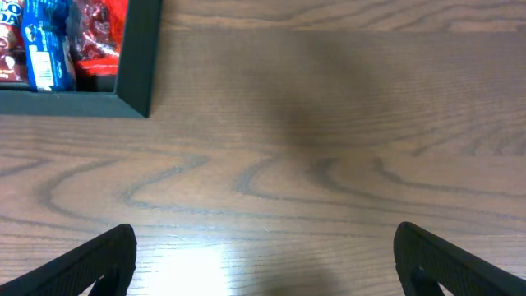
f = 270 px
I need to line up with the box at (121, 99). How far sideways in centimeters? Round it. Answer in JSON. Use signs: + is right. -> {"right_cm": -14}
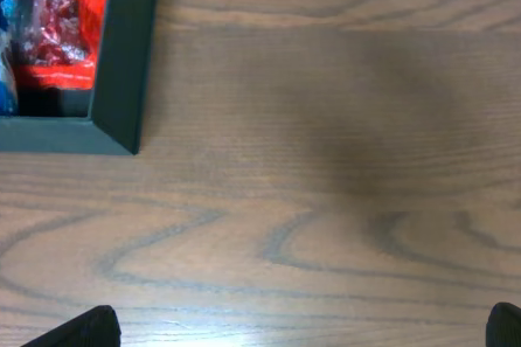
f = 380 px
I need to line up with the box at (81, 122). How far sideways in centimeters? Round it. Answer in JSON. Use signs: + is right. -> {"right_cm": -14}
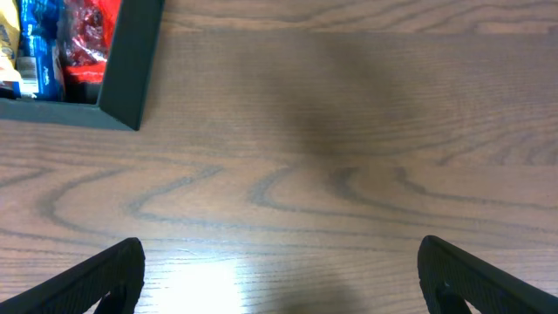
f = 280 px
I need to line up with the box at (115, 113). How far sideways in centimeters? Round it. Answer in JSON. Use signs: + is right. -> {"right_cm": -16}
